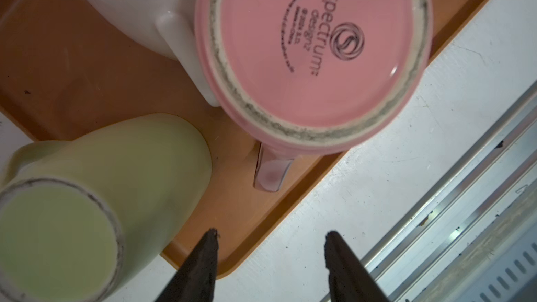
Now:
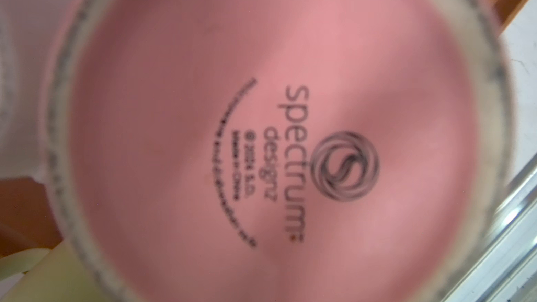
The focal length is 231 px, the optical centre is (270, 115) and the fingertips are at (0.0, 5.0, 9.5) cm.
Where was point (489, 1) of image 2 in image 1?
[459, 3]
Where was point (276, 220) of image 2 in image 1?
[306, 61]
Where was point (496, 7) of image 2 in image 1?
[464, 8]
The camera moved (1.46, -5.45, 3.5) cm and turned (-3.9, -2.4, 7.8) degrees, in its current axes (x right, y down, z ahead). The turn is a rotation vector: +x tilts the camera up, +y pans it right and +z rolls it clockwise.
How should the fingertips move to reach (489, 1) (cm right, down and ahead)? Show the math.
Same point in image 1: (459, 3)
Lens distortion: small
With the camera's turn undone = (459, 3) rotated by (3.9, 2.4, -7.8) degrees = (464, -49)
Disparity in y = -49 - 1 = -50 px
Pixels from centre = -49 - 115 = -164 px
Depth = (focal length × move down - pixels from centre × move ahead) / disparity = (231 × (-5.45) - (-164) × 3.5) / (-50) = (-1258.95 - (-574)) / (-50) = -684.95 / (-50) = 13.7 cm
Right of the camera ≈ 13.1 cm
Down from the camera ≈ -6.4 cm
Offset = (right, down, depth) - fingertips = (13.1, -6.4, 13.7) - (0.0, 5.0, 9.5) = (13.1, -11.4, 4.2) cm
Would closing now pinch that exact spot? no
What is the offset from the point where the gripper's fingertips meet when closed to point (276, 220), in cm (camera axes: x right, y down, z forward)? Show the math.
Same point in image 1: (306, 61)
Lens distortion: small
With the camera's turn undone = (306, 61) rotated by (3.9, 2.4, -7.8) degrees = (308, 39)
Disparity in y = 39 - 220 = -181 px
Pixels from centre = 39 - 115 = -76 px
Depth = (focal length × move down - pixels from centre × move ahead) / disparity = (231 × (-5.45) - (-76) × 3.5) / (-181) = (-1258.95 - (-266)) / (-181) = -992.95 / (-181) = 5.5 cm
Right of the camera ≈ 0.1 cm
Down from the camera ≈ 2.3 cm
Offset = (right, down, depth) - fingertips = (0.1, 2.3, 5.5) - (0.0, 5.0, 9.5) = (0.1, -2.7, -4.0) cm
Would closing now pinch that exact spot? no
